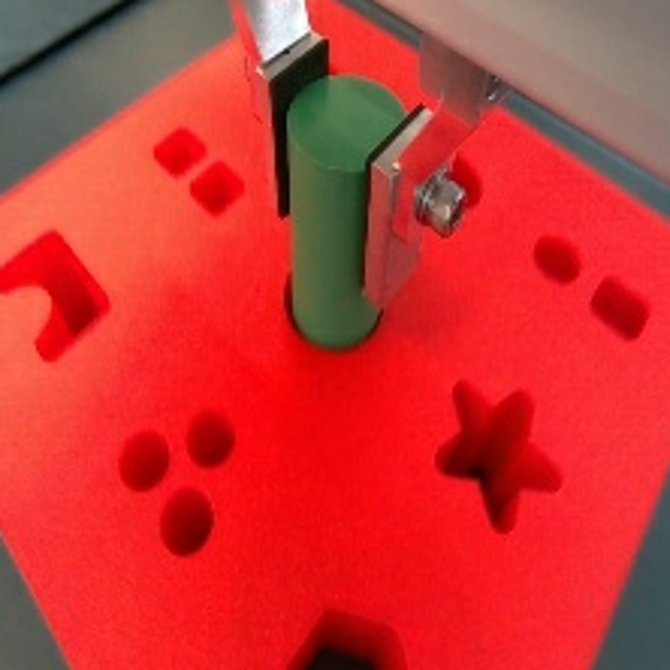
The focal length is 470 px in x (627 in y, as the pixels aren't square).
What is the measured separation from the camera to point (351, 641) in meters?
0.127

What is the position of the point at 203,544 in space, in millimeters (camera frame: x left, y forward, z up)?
(37, 130, -44)

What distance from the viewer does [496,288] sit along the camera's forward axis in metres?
0.174

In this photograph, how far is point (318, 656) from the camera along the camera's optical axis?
126mm

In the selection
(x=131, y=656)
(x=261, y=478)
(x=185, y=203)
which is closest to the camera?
(x=131, y=656)

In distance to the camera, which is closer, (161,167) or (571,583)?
(571,583)

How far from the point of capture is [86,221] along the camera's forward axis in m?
0.174

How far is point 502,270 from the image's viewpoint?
0.584 ft

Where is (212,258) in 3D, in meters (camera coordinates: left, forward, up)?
(0.046, 0.173, 0.022)

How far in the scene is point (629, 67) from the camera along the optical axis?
2.56 inches

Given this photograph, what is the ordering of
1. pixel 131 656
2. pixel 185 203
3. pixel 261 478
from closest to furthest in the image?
pixel 131 656 < pixel 261 478 < pixel 185 203

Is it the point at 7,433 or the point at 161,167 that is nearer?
the point at 7,433

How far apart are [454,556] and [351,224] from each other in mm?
74

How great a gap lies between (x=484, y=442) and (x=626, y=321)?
0.070 metres

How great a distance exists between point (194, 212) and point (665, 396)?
0.172 metres

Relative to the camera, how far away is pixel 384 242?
124mm

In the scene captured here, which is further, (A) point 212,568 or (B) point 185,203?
(B) point 185,203

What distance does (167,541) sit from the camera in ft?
0.438

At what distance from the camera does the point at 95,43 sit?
0.308m

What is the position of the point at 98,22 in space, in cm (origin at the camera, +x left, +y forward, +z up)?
(16.5, 31.7, 16.4)

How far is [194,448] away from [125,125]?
0.117m

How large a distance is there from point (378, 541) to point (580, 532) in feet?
0.188

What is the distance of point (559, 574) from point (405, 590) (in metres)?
0.042
